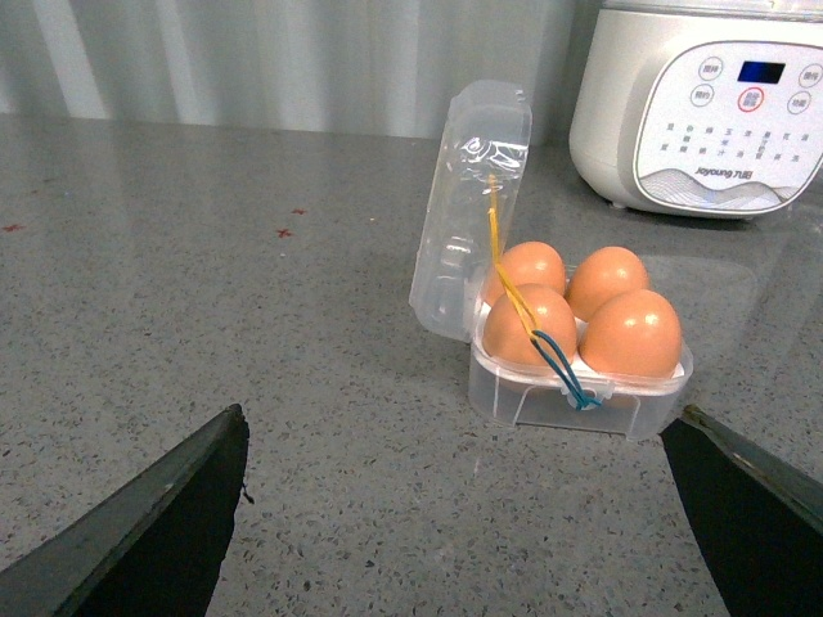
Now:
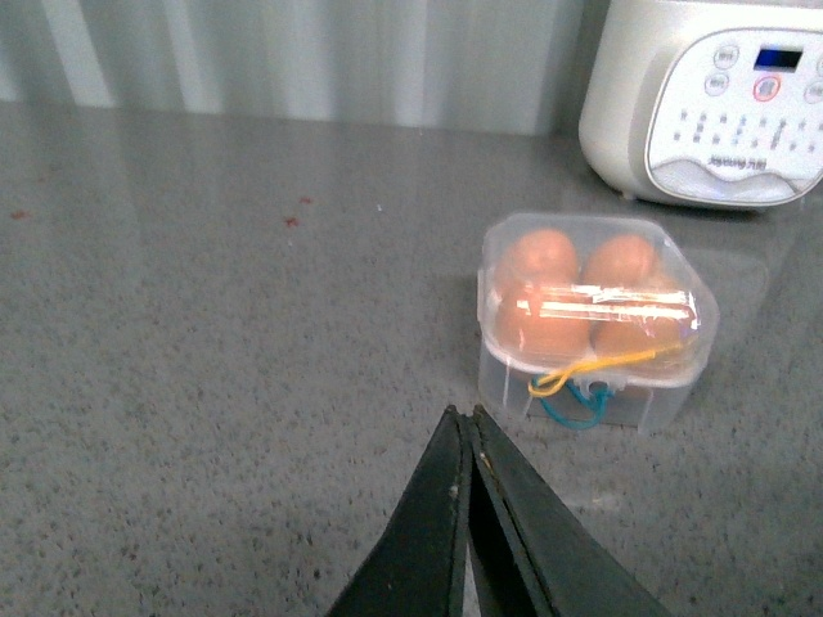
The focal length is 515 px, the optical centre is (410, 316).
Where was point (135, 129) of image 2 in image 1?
[129, 140]
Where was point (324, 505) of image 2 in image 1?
[314, 516]
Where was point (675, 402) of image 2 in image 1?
[662, 410]
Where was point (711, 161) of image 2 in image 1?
[698, 170]
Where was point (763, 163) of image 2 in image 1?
[749, 173]
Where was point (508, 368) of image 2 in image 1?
[498, 378]
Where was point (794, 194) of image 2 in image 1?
[780, 202]
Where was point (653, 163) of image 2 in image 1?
[642, 174]
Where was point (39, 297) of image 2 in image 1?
[31, 310]
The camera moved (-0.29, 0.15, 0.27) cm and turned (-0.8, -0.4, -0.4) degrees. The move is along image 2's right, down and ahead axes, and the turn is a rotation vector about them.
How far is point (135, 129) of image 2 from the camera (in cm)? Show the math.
Match in image 1: (129, 140)
Lens distortion: small
With the camera's turn undone = (129, 140) rotated by (0.8, 0.4, 0.4) degrees = (134, 131)
Parallax in y = 131 − 129 = 2 px, too small to triangulate
Estimated depth ≈ 61.4 cm
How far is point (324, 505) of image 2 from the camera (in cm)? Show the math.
Match in image 1: (314, 516)
Lens distortion: small
With the camera's turn undone = (314, 516) rotated by (0.8, 0.4, 0.4) degrees = (317, 507)
Parallax in x = 317 − 324 = -7 px, too small to triangulate
Estimated depth ≈ 19.0 cm
